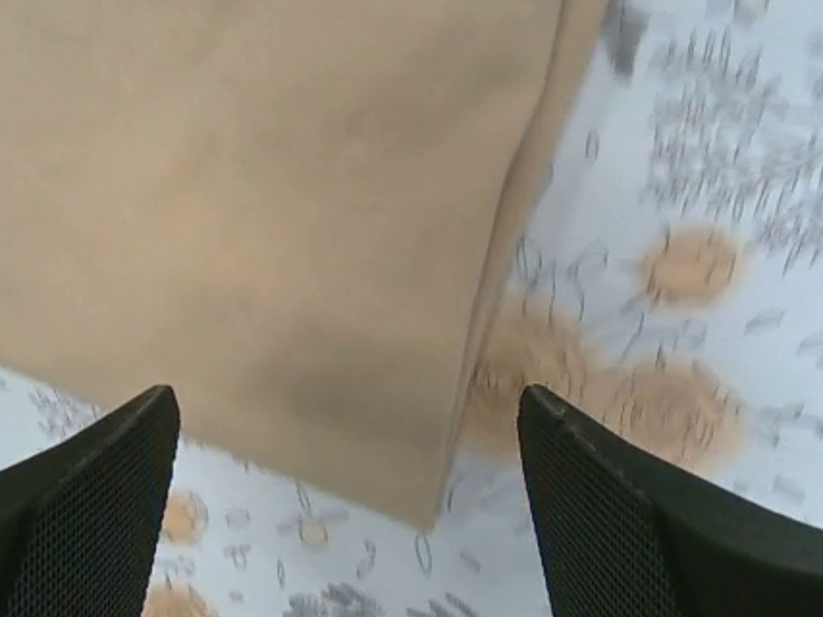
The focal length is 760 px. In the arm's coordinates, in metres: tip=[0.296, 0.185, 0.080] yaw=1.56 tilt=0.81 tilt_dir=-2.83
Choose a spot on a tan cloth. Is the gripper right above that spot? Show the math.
Tan cloth: at (187, 99)
Where the gripper would land: (428, 348)
Gap right in the image ≈ -0.074 m
Gap up in the image ≈ 0.072 m
Image right, in the arm's axes = (cos(yaw), sin(yaw)) = (cos(1.56), sin(1.56)) = (0.011, 1.000)
Image up, in the arm's axes = (-sin(yaw), cos(yaw)) = (-1.000, 0.011)
Move = gap right × image right + gap up × image up = -0.074 × (0.011, 1.000) + 0.072 × (-1.000, 0.011) = (-0.073, -0.073) m
Goal = tip + move = (0.296, 0.185) + (-0.073, -0.073) = (0.223, 0.112) m
Distance to move = √((-0.073)² + (-0.073)²) = 0.103 m
Lined up (within 0.02 m)? 0.103 ≥ 0.02, so no
